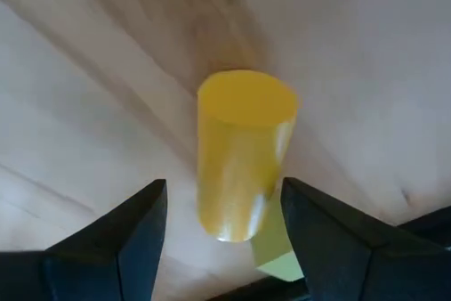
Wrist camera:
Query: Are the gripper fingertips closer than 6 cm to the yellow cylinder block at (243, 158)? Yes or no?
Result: Yes
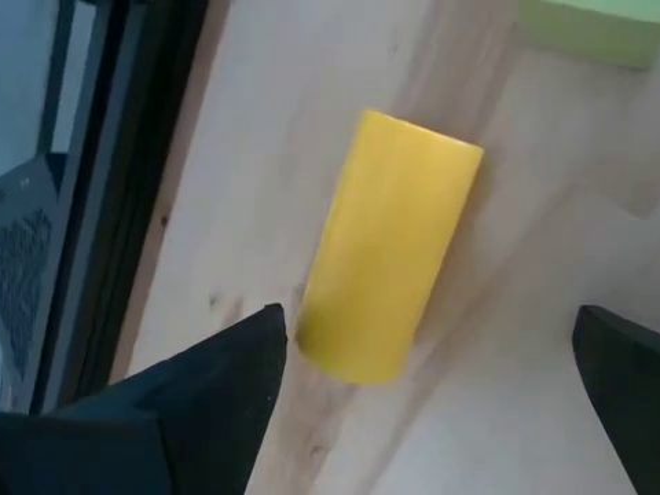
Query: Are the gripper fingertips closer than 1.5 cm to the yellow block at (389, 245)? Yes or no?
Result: No
